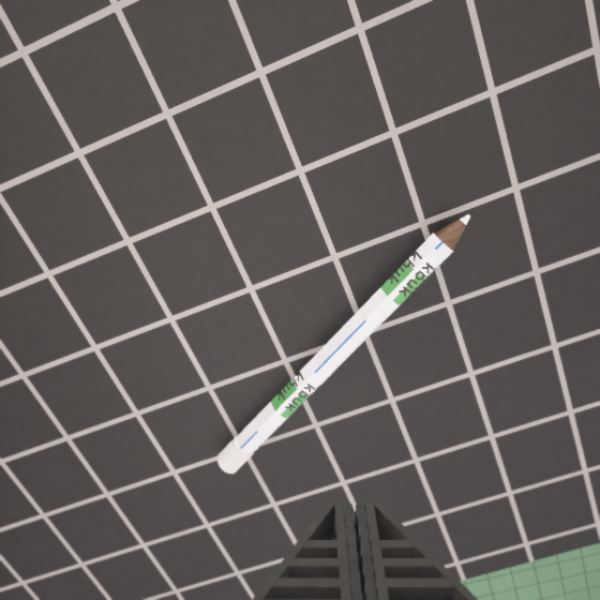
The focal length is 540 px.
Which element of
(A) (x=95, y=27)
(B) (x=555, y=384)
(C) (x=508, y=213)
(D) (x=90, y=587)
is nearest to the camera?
(A) (x=95, y=27)

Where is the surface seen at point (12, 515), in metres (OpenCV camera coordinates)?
(-0.134, 0.101, 0.251)

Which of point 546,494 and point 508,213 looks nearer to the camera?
point 508,213

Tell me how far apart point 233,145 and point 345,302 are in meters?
0.071

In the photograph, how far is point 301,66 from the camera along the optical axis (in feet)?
0.572

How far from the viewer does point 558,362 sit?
0.218m

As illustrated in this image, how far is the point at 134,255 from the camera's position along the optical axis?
20.0cm

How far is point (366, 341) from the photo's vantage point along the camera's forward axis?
214 mm

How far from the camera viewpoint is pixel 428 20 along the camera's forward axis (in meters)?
0.169

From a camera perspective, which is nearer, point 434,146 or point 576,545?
point 434,146

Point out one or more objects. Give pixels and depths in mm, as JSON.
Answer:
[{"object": "pencil", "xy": [343, 344], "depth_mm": 204}]

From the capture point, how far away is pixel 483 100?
178 millimetres

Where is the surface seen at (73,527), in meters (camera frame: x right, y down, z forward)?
(-0.107, 0.107, 0.254)

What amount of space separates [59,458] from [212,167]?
147 millimetres

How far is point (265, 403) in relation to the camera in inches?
8.91

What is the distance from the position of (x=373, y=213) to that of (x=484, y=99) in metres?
0.052

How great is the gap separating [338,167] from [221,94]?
0.150 feet

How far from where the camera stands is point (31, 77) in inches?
6.92
